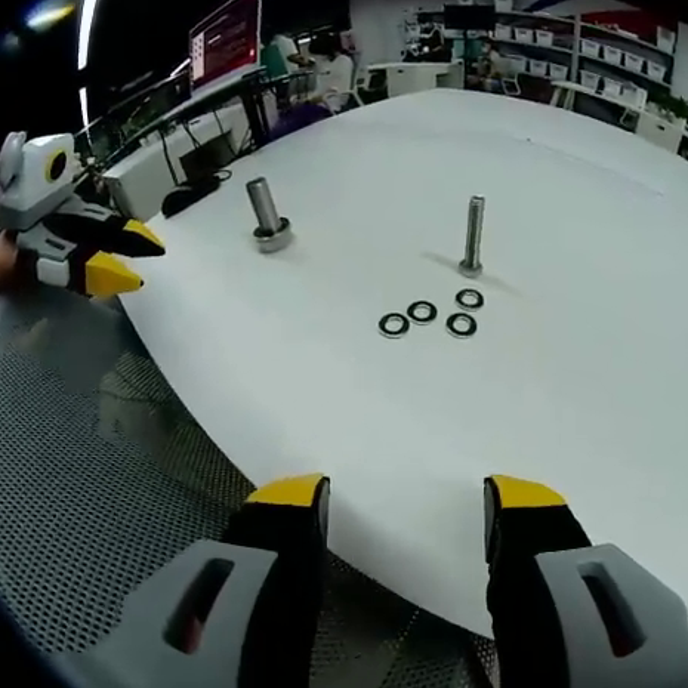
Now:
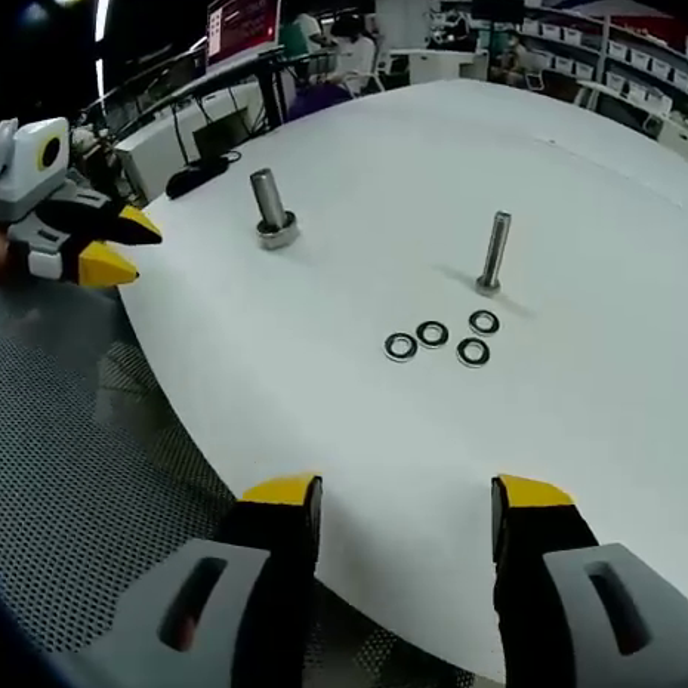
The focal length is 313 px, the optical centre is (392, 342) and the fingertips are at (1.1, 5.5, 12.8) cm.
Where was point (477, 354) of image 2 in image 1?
[465, 326]
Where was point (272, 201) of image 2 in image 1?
[267, 208]
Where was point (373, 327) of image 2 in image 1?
[366, 311]
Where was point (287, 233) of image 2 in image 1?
[282, 236]
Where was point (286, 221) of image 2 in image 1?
[280, 226]
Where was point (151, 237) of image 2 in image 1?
[154, 249]
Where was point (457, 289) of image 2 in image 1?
[442, 271]
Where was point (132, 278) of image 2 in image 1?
[137, 286]
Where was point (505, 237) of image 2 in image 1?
[481, 219]
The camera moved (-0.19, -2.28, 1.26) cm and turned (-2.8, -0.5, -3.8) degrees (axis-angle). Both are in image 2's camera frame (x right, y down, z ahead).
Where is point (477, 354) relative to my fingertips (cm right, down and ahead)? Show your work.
Same point in image 1: (465, 326)
Lens distortion: small
Corrected for the turn = (465, 326) rotated by (2.8, 0.5, 3.8) degrees = (470, 316)
Parallax in y = 316 − 354 = -38 px
Pixels from centre = 316 − 342 = -26 px
Depth = (focal length × move down − pixels from centre × move ahead) ÷ parallax = (313 × (-2.28) − (-26) × 1.26) ÷ (-38) = (-713.64 − (-32.76)) ÷ (-38) = -680.88 ÷ (-38) = 17.9 cm
Right of the camera = (x − centre x) × depth ÷ focal length = (477 − 392) × 17.9 ÷ 313 = 4.9 cm
Down from the camera = (y − centre y) × depth ÷ focal length = (354 − 342) × 17.9 ÷ 313 = 0.7 cm
Offset = (right, down, depth) − fingertips = (4.9, 0.7, 17.9) − (1.1, 5.5, 12.8) = (3.8, -4.8, 5.1) cm
Is that point where the fingertips would close? no
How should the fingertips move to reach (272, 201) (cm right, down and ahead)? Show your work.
Same point in image 1: (267, 208)
Lens distortion: too large to triangulate
Estimated depth ≈ 21.9 cm
Right of the camera ≈ -9.6 cm
Down from the camera ≈ -11.3 cm
Offset = (right, down, depth) − fingertips = (-9.6, -11.3, 21.9) − (1.1, 5.5, 12.8) = (-10.7, -16.8, 9.1) cm
Is that point where the fingertips would close? no
